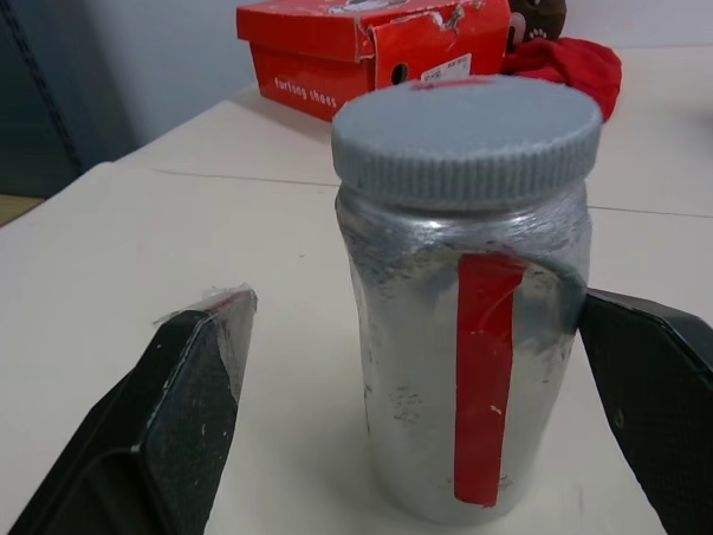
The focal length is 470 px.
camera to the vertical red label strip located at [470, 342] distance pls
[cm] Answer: 8.7 cm
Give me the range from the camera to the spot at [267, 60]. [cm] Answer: 47.2 cm
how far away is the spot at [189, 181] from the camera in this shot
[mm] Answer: 356 mm
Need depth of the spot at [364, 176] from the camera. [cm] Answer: 7.9 cm
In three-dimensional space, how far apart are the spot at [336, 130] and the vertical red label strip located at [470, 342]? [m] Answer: 0.046 m
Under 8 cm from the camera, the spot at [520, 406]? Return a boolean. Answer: False
